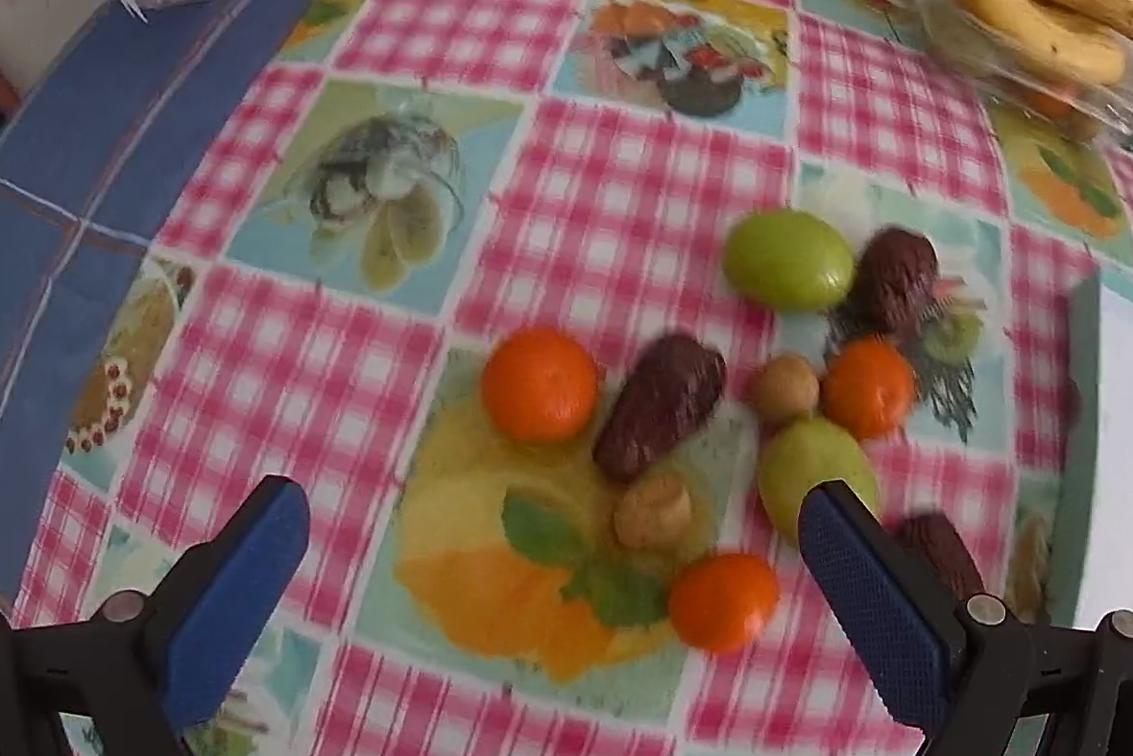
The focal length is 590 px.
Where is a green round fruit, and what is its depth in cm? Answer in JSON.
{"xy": [781, 257], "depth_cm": 19.8}
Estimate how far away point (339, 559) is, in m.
0.189
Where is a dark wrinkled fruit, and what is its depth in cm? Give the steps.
Location: (669, 396)
Edge pixels: (620, 481), (699, 343)
Apparent span = sqrt((699 - 620)^2 + (481 - 343)^2) = 159 px
Real span: about 5.2 cm
Distance from the camera = focal length * real span / apparent span = 590 * 5.2 / 159 = 19.3 cm
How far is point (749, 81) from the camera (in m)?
0.269
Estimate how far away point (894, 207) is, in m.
0.237
